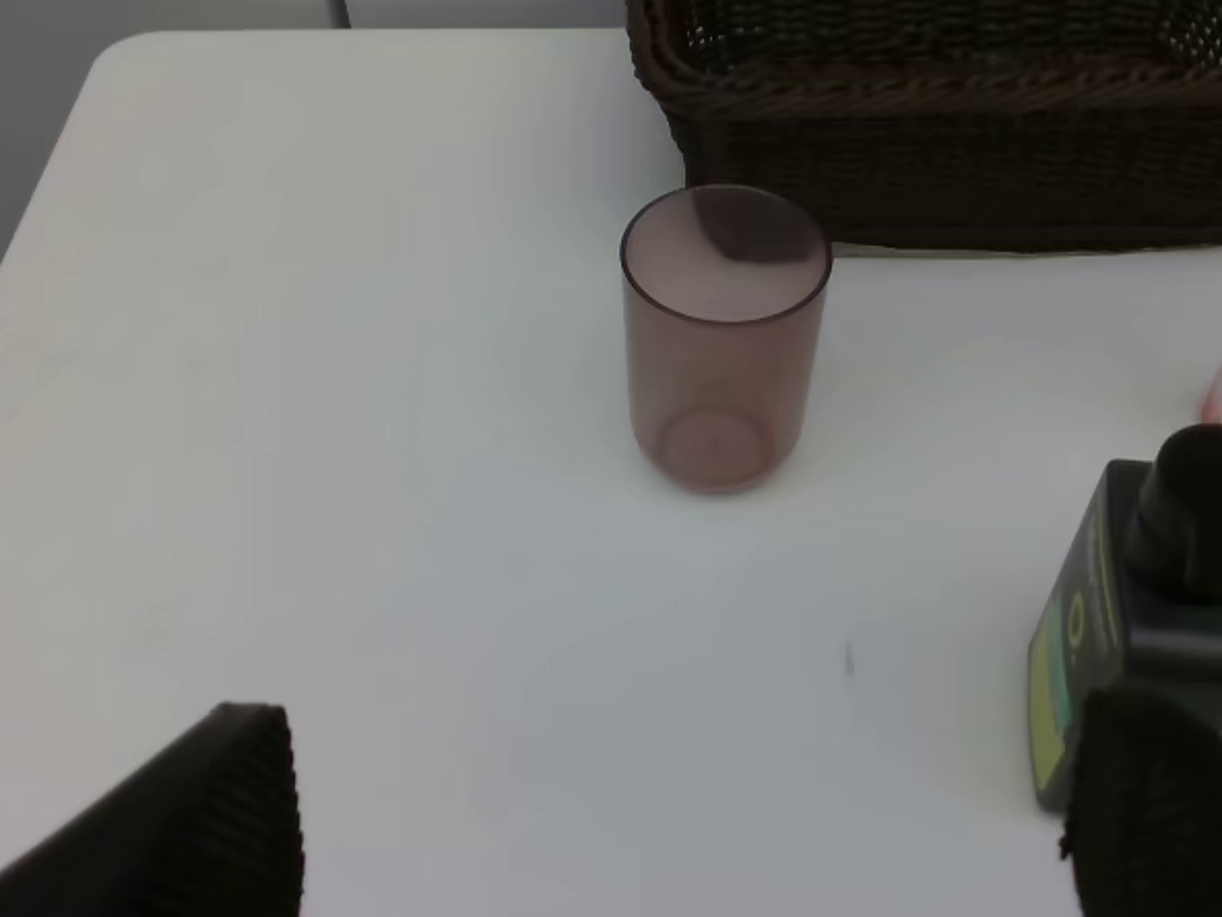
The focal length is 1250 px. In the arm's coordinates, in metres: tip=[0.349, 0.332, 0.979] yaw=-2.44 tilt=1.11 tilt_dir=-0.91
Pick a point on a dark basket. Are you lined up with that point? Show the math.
Dark basket: pixel (971, 93)
Going straight down, the gripper lands: below the picture
Gap right in the picture ≈ 0.127 m
Gap up in the picture ≈ 0.331 m
Picture right, in the arm's axes = (cos(yaw), sin(yaw)) = (cos(-2.44), sin(-2.44)) = (-0.764, -0.645)
Picture up, in the arm's axes = (-sin(yaw), cos(yaw)) = (0.645, -0.764)
Move = gap right × picture right + gap up × picture up = 0.127 × (-0.764, -0.645) + 0.331 × (0.645, -0.764) = (0.116, -0.335) m
Target = tip + move = (0.349, 0.332) + (0.116, -0.335) = (0.465, -0.003) m
Length of the move = √(0.116² + (-0.335)²) = 0.355 m
Lined up (within 0.02 m)? 0.355 ≥ 0.02, so no
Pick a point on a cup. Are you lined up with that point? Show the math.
Cup: pixel (723, 335)
Going straight down, the gripper lands: below the picture
Gap right in the picture ≈ 0.033 m
Gap up in the picture ≈ 0.219 m
Picture right, in the arm's axes = (cos(yaw), sin(yaw)) = (cos(-2.44), sin(-2.44)) = (-0.764, -0.645)
Picture up, in the arm's axes = (-sin(yaw), cos(yaw)) = (0.645, -0.764)
Move = gap right × picture right + gap up × picture up = 0.033 × (-0.764, -0.645) + 0.219 × (0.645, -0.764) = (0.116, -0.189) m
Target = tip + move = (0.349, 0.332) + (0.116, -0.189) = (0.465, 0.143) m
Length of the move = √(0.116² + (-0.189)²) = 0.222 m
Lined up (within 0.02 m)? 0.222 ≥ 0.02, so no
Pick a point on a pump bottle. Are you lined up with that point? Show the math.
Pump bottle: pixel (1167, 610)
Going straight down, the gripper lands: below the picture
Gap right in the picture ≈ 0.136 m
Gap up in the picture ≈ 0.108 m
Picture right, in the arm's axes = (cos(yaw), sin(yaw)) = (cos(-2.44), sin(-2.44)) = (-0.764, -0.645)
Picture up, in the arm's axes = (-sin(yaw), cos(yaw)) = (0.645, -0.764)
Move = gap right × picture right + gap up × picture up = 0.136 × (-0.764, -0.645) + 0.108 × (0.645, -0.764) = (-0.034, -0.170) m
Target = tip + move = (0.349, 0.332) + (-0.034, -0.170) = (0.315, 0.162) m
Length of the move = √((-0.034)² + (-0.170)²) = 0.173 m
Lined up (within 0.02 m)? 0.173 ≥ 0.02, so no
